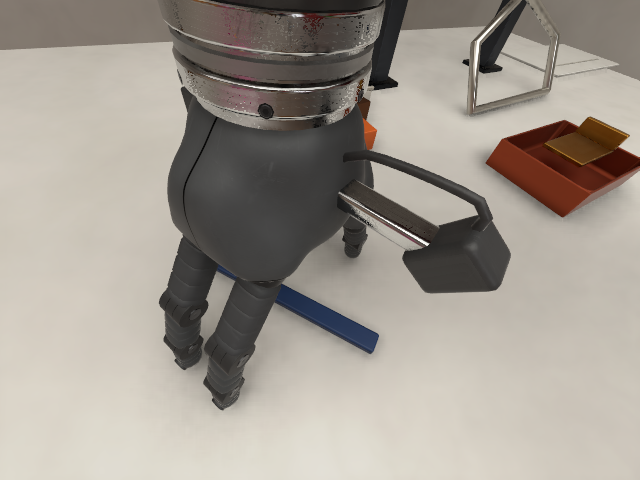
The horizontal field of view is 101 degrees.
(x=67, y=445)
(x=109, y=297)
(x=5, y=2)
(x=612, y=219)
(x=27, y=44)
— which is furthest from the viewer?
(x=27, y=44)

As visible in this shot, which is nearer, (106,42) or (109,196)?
(109,196)

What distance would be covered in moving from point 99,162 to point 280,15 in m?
0.360

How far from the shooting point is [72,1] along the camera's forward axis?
1.519m

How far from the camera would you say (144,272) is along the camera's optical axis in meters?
0.226

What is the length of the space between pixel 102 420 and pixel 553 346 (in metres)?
0.336

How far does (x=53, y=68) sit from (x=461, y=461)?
739mm

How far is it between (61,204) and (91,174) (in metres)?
0.048

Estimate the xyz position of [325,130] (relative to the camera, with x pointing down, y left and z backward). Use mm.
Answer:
(-33, -2, -79)

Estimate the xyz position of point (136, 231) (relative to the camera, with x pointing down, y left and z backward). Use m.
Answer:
(-0.008, 0.176, -0.252)

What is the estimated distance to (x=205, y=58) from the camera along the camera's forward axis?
6.2cm

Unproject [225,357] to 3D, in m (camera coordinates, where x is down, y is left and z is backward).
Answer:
(0.054, 0.044, -0.121)

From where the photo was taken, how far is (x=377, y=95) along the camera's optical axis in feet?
1.626

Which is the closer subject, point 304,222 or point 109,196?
point 304,222

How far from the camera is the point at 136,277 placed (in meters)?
0.223

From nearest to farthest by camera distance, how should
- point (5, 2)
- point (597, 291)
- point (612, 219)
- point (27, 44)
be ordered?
1. point (597, 291)
2. point (612, 219)
3. point (5, 2)
4. point (27, 44)

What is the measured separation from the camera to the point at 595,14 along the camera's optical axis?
138.6 cm

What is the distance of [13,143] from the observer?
1.028 ft

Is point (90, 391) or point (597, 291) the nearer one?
point (90, 391)

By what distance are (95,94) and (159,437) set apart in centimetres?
48.5

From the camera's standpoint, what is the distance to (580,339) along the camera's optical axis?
0.742ft

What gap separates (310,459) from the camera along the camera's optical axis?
0.160 metres

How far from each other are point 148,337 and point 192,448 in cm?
8.2
